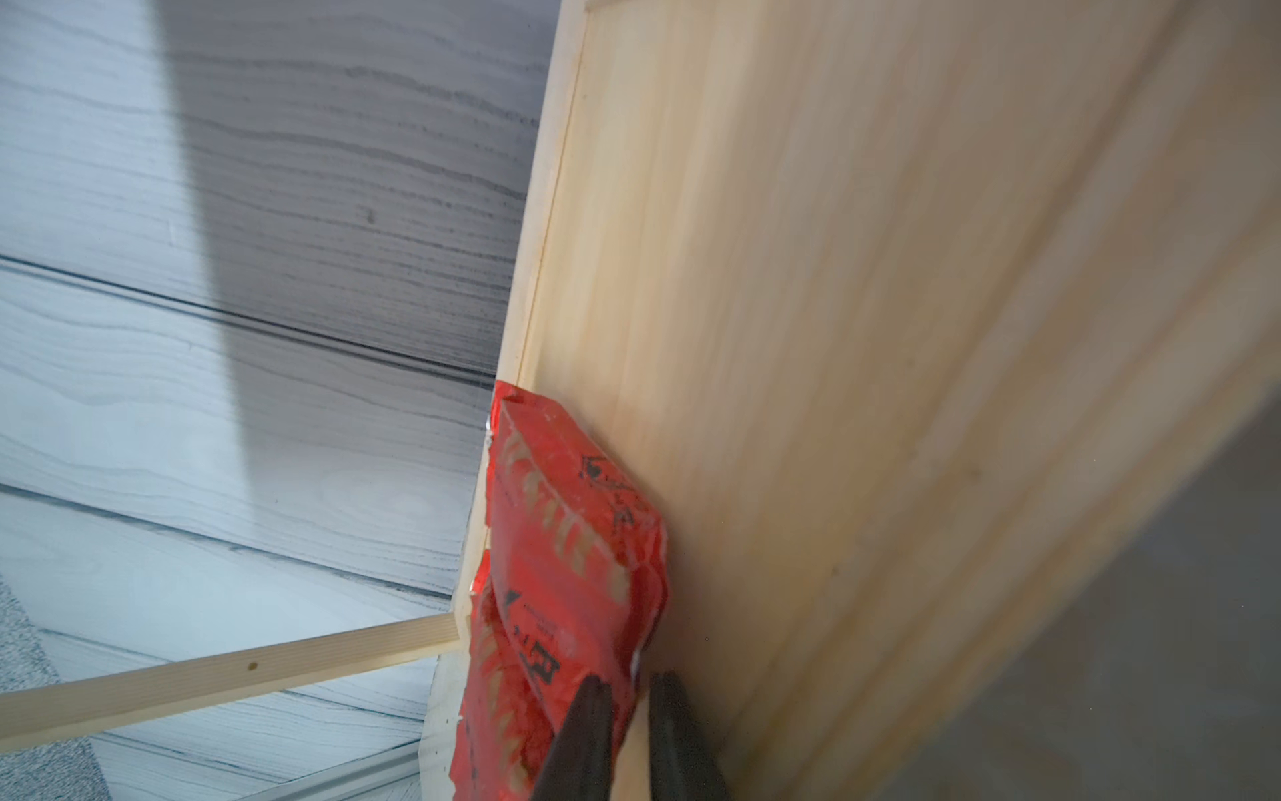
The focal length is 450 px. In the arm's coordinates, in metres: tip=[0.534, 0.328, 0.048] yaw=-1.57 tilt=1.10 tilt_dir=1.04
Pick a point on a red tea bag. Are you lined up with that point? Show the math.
Red tea bag: at (575, 542)
Where the gripper would land if it went straight down: (663, 673)
Offset right in the picture ≈ -0.004 m
Offset up in the picture ≈ 0.029 m
Picture right, in the arm's axes = (cos(yaw), sin(yaw)) = (cos(-1.57), sin(-1.57)) = (0.001, -1.000)
Picture up, in the arm's axes = (-sin(yaw), cos(yaw)) = (1.000, 0.001)
Move = offset right · picture right + offset up · picture up = -0.004 · (0.001, -1.000) + 0.029 · (1.000, 0.001) = (0.029, 0.004) m
Goal = tip + move = (0.534, 0.328) + (0.029, 0.004) = (0.563, 0.332) m
Distance to move = √(0.029² + 0.004²) = 0.029 m
Lined up (within 0.02 m)? 0.029 ≥ 0.02, so no
